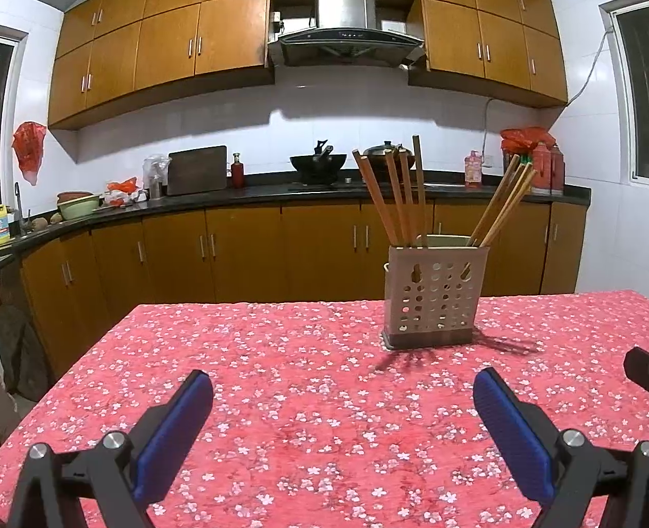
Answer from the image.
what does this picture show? a kitchen seen from a robot's viewpoint, with two gripper ends reaching over a table covered in a red floral cloth and a holder full of wooden sticks standing on it.
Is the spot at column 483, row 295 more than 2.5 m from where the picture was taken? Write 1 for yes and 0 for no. 0
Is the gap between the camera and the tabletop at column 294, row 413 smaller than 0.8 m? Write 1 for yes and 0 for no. 1
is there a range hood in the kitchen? yes, there's one mounted on the back wall between the upper cabinets.
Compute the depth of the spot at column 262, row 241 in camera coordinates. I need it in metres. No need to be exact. The depth of the spot at column 262, row 241 is 1.5 m.
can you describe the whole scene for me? it's a kitchen with brown wooden cabinets, a dark countertop and white tiled walls. in front is a table with a pinkish-red flowered cloth, where a grey perforated holder has several wooden utensils or sticks in it. black gripper parts with blue pads poke in from the bottom, and pans, bottles and a green basin sit on the counter behind.
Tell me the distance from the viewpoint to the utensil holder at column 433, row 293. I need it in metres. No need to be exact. From the lens, the utensil holder at column 433, row 293 is about 0.4 m away.
